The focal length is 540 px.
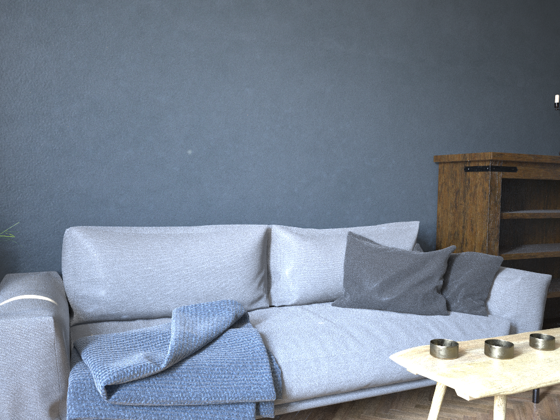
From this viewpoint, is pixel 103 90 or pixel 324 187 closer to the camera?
pixel 103 90

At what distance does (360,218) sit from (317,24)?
107 cm

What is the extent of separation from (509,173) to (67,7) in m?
2.33

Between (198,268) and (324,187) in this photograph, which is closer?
(198,268)

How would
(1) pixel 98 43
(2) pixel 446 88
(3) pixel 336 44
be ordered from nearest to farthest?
(1) pixel 98 43 < (3) pixel 336 44 < (2) pixel 446 88

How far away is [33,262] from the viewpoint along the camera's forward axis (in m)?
2.35

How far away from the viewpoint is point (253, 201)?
276cm

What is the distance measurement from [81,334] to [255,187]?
45.0 inches

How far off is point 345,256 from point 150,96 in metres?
1.17

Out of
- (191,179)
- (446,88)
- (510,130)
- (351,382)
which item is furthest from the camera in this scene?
(510,130)

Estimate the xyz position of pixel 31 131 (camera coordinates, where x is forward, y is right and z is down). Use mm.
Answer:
(2322, -1050, -331)

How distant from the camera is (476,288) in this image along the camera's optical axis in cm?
242

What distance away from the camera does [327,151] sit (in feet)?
9.63

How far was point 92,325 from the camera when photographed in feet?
6.84

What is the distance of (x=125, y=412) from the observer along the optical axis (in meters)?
1.54

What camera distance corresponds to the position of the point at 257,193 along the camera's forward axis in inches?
109

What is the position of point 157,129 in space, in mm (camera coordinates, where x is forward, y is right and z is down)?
(2546, -569, -374)

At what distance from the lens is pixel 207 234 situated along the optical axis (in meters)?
2.35

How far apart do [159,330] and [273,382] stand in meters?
0.45

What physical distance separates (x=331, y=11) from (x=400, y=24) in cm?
45

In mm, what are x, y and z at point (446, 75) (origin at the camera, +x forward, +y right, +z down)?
(3255, 1001, -811)

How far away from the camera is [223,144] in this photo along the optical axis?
106 inches
